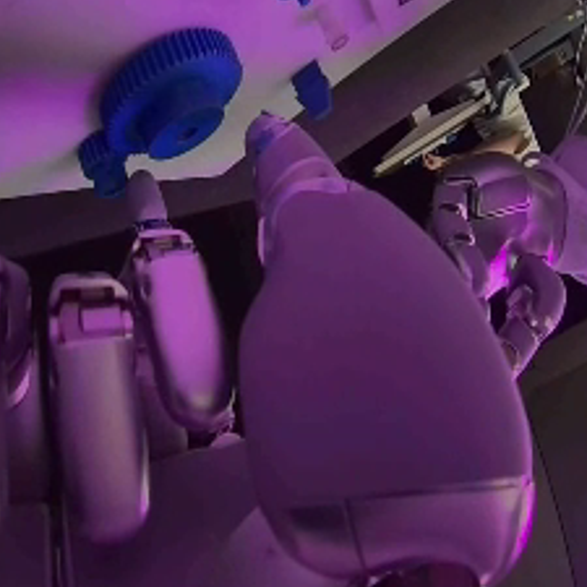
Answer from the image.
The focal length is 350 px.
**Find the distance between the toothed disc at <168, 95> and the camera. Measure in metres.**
0.111 metres

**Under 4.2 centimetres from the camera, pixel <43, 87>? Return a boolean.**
false

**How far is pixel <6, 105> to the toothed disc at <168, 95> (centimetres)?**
5.7 centimetres

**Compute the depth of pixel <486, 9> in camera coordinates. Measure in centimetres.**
24.6 centimetres

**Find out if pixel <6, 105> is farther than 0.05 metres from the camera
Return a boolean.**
true

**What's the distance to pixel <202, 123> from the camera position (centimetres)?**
13.2 centimetres

